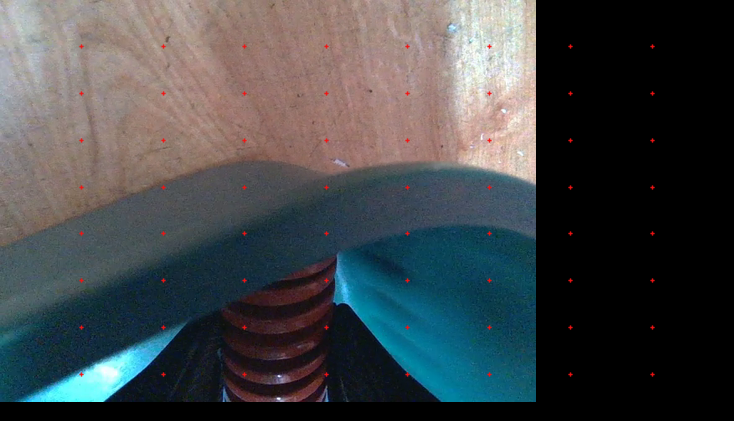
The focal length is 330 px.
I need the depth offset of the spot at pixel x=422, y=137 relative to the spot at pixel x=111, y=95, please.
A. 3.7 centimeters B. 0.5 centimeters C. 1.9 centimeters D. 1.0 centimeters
A
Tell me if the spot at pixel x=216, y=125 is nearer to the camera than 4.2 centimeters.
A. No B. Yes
A
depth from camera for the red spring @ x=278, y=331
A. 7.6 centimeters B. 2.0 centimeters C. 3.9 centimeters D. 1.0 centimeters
A
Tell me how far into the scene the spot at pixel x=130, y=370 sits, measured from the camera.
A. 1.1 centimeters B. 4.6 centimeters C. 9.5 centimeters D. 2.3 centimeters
C
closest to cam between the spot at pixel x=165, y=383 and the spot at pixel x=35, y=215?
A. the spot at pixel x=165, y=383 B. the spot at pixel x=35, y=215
A
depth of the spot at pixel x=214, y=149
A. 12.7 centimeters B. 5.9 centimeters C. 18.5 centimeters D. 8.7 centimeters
D
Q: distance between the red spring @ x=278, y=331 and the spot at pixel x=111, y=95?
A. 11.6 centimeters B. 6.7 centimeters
B
